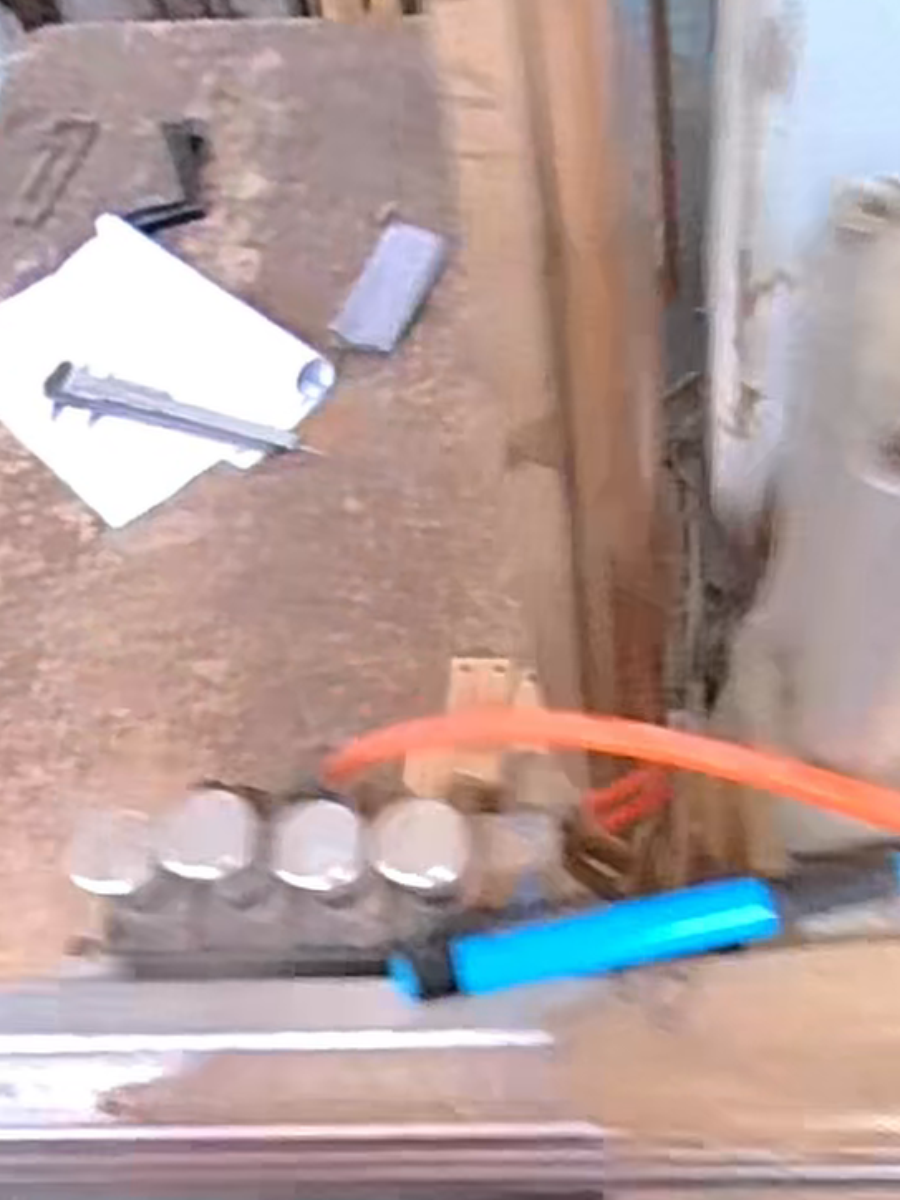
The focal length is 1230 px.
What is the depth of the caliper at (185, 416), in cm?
107.7
